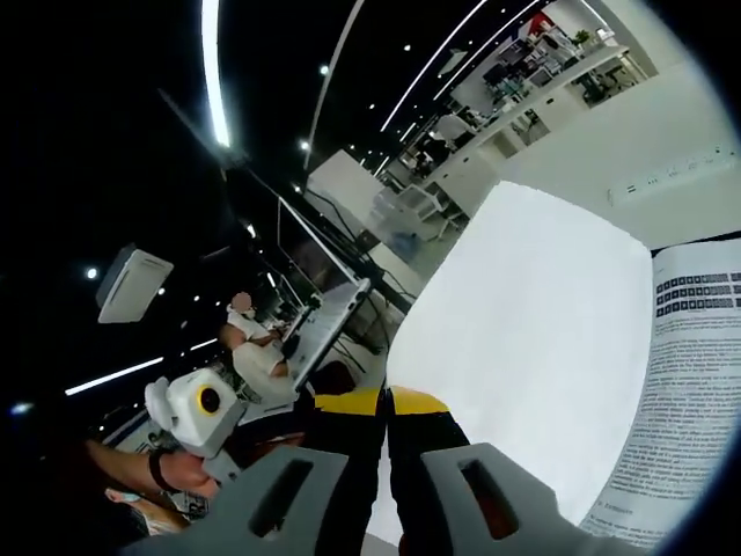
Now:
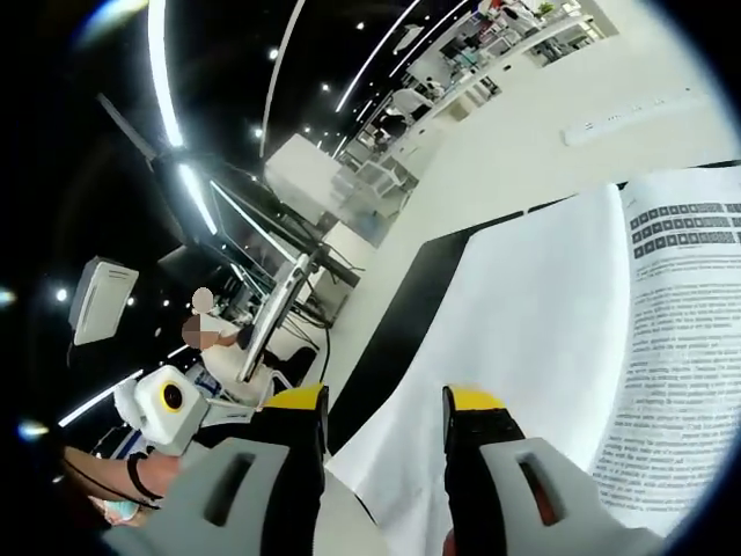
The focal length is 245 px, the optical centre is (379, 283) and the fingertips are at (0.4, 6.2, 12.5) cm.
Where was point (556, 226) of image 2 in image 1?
[589, 278]
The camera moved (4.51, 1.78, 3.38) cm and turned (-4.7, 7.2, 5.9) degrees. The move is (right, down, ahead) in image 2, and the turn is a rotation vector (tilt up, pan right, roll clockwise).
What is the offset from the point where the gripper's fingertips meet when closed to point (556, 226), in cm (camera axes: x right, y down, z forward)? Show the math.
Same point in image 1: (589, 278)
Lens distortion: too large to triangulate
Estimated depth ≈ 17.6 cm
Right of the camera ≈ 16.1 cm
Down from the camera ≈ -5.2 cm
From the fingertips = (right, down, depth) - fingertips = (16.1, -5.2, 17.6) - (0.4, 6.2, 12.5) = (15.7, -11.4, 5.1) cm
Between the fingers? no
